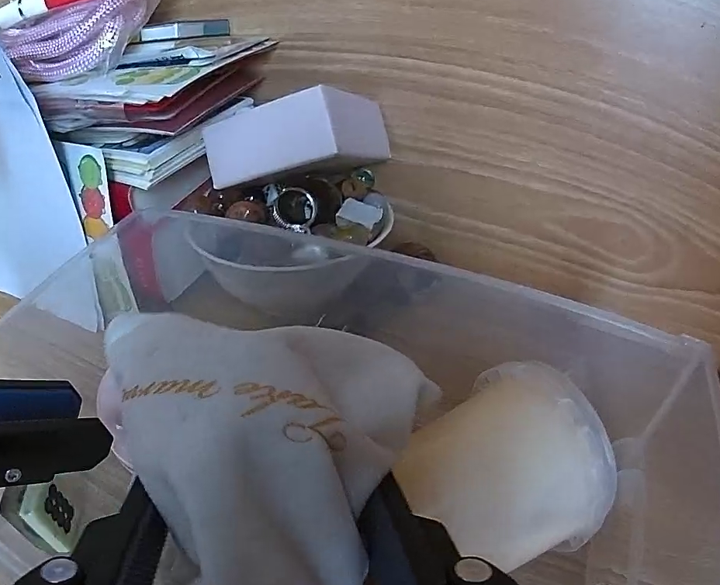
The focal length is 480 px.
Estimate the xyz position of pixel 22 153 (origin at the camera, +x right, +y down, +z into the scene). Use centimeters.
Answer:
(-16.4, -7.8, 19.2)

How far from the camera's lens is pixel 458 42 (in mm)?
223

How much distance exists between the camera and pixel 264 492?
0.086 m

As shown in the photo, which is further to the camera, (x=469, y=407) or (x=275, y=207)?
(x=275, y=207)

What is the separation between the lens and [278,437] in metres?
0.091

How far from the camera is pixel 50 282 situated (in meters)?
0.164

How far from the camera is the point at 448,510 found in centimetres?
11.9

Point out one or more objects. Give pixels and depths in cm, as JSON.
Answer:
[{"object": "white drawstring pouch", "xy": [269, 466], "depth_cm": 8.8}, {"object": "white block", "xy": [292, 145], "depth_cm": 21.0}, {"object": "cream lidded cup", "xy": [510, 466], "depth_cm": 12.4}]

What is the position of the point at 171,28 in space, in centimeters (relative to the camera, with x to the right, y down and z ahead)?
(-9.1, -14.5, 21.4)

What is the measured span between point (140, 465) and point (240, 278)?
0.140 metres

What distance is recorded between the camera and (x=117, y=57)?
198 mm

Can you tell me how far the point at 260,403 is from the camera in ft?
0.310

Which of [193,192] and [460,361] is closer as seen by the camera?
[460,361]

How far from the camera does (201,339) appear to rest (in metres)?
0.109

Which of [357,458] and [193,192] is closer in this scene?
[357,458]

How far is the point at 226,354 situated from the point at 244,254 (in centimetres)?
11.2

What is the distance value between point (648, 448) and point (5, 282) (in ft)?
1.275

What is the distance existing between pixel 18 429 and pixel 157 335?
48 mm
